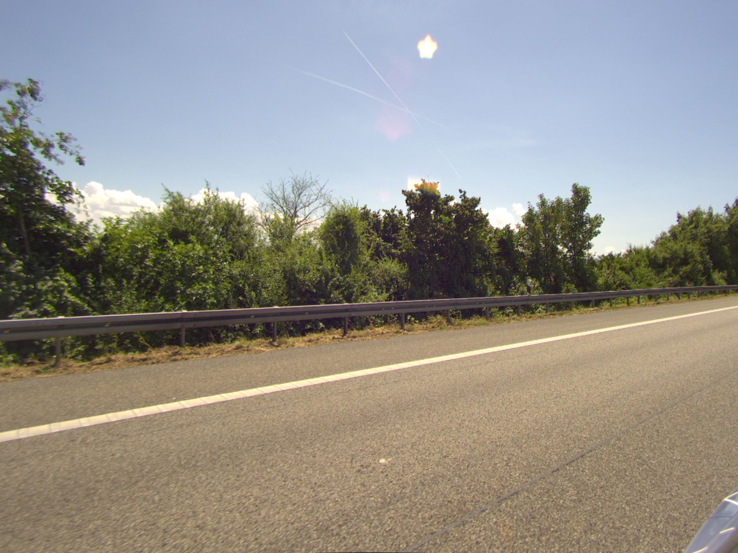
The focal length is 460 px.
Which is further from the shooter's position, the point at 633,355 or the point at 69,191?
the point at 69,191

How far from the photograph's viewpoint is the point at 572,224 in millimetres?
26083

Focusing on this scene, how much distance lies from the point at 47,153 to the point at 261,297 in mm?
5767

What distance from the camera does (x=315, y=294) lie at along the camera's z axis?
45.3 feet

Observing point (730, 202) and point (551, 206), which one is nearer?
point (551, 206)

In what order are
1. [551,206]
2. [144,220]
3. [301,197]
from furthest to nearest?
1. [551,206]
2. [301,197]
3. [144,220]

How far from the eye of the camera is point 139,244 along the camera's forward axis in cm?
1100

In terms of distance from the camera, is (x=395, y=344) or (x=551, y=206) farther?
(x=551, y=206)

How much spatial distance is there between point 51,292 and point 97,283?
2.79ft

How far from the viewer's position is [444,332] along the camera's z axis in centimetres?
1145

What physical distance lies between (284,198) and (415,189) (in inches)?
221

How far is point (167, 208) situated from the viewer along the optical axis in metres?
12.0

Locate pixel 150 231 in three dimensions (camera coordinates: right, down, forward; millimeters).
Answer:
(-5423, -1090, 11388)

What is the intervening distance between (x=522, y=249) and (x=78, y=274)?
1815cm

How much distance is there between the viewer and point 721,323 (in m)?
13.3

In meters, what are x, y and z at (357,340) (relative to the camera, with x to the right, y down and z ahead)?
(-0.25, 1.36, 10.12)

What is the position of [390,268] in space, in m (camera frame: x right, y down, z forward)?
(0.78, -0.26, 16.52)

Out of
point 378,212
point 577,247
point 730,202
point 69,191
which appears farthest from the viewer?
point 730,202

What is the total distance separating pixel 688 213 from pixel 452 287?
42.2 meters

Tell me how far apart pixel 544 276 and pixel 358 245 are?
39.3 ft

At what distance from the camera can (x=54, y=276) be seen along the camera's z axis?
9.70 metres

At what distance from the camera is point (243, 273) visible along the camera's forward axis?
12297 millimetres

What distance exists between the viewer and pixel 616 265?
30.6m
